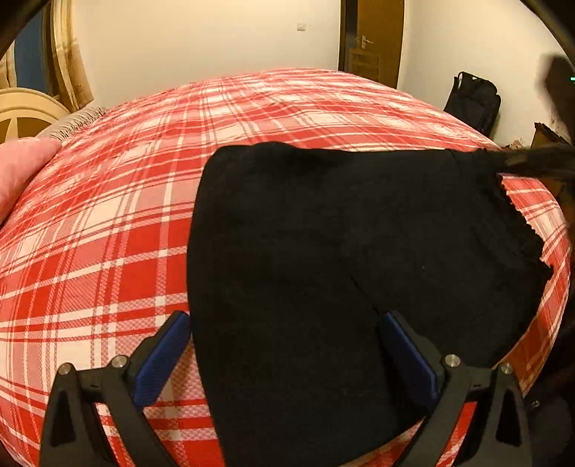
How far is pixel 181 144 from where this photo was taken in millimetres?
310

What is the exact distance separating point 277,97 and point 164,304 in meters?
0.528

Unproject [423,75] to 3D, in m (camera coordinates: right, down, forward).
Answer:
(1.575, -1.874, 1.815)

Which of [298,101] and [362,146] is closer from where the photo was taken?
[362,146]

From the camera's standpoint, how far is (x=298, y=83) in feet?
2.224

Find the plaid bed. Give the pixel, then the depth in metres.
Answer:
(105, 236), 0.165 metres

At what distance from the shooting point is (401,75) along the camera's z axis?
215.2cm

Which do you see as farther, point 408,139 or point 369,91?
point 369,91

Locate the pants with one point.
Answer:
(329, 262)

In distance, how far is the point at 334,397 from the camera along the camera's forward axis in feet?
0.324

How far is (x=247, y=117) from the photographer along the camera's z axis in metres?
0.391

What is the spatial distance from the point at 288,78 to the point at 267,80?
4.10 inches

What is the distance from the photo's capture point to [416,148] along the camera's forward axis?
29.5 centimetres

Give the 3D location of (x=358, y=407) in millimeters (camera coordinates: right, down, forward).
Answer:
(40, 95, 94)

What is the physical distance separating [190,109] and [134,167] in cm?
30.3

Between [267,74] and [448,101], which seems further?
[448,101]

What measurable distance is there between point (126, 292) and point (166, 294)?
3.4 centimetres

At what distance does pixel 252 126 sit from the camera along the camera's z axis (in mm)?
350

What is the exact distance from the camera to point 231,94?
1.902 feet
